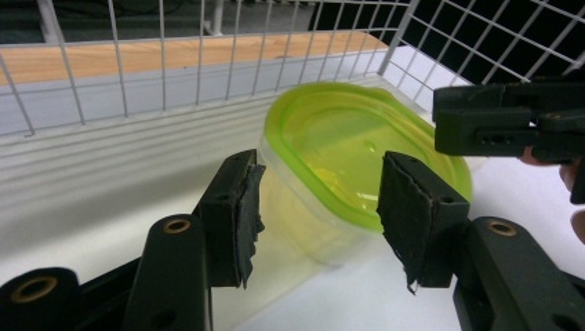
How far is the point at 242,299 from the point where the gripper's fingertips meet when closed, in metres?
0.073

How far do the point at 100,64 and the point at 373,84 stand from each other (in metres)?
0.271

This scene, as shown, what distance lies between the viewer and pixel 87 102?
21.2 centimetres

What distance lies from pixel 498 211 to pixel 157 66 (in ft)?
1.115

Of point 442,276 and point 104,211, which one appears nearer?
point 442,276

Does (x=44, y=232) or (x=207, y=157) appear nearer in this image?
(x=44, y=232)

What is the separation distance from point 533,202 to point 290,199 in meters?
0.251

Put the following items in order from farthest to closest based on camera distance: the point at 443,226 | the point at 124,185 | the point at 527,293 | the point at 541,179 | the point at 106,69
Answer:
1. the point at 541,179
2. the point at 106,69
3. the point at 124,185
4. the point at 443,226
5. the point at 527,293

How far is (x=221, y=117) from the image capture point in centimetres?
23.2

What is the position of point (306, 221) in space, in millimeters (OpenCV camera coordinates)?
(9, 34, 186)

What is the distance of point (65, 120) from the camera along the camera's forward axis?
19.1cm

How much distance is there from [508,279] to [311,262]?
0.405 feet

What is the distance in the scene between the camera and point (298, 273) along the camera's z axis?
0.528ft

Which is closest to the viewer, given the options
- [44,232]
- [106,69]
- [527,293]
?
[527,293]

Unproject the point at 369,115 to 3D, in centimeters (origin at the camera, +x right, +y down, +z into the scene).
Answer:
(4.5, -3.0, 17.7)

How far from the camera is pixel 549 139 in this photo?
0.443ft

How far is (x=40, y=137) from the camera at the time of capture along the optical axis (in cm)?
17.7

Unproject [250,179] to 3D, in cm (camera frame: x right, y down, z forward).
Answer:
(-1.2, 0.4, 8.8)

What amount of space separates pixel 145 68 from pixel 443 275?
0.953 feet

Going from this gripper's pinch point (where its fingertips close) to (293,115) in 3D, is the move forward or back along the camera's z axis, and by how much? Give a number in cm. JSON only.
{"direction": "forward", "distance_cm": 4.2}

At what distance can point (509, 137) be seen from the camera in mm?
145

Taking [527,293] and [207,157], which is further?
[207,157]

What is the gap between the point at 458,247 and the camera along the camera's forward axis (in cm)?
7.2

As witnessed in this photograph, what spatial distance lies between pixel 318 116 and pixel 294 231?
6.9cm

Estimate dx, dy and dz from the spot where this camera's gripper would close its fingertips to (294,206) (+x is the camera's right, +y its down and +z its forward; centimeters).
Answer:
(-0.8, 1.8, 7.7)

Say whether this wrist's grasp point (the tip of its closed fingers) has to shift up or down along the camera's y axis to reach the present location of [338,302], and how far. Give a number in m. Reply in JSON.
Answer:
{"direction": "down", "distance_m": 0.070}

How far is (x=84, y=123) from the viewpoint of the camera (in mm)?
192
